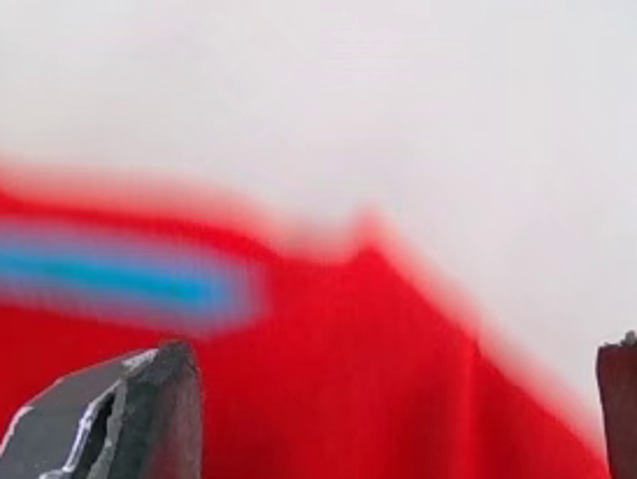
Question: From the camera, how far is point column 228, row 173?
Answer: approx. 0.184 meters

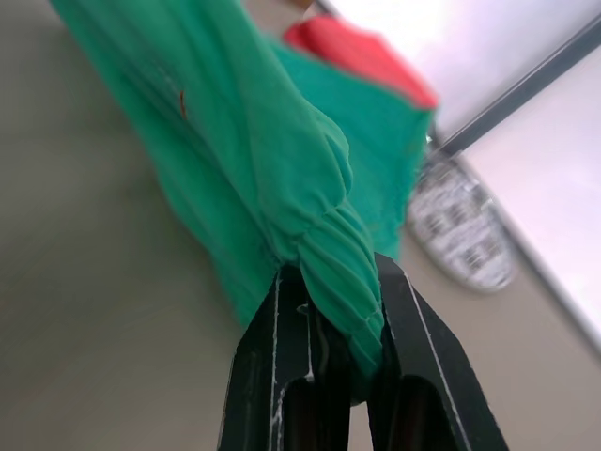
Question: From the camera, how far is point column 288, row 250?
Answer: approx. 0.072 meters

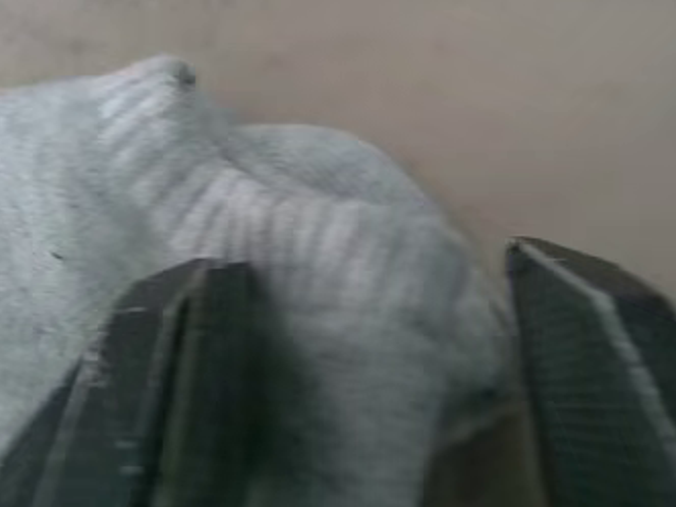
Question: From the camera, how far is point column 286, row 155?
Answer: approx. 0.107 meters

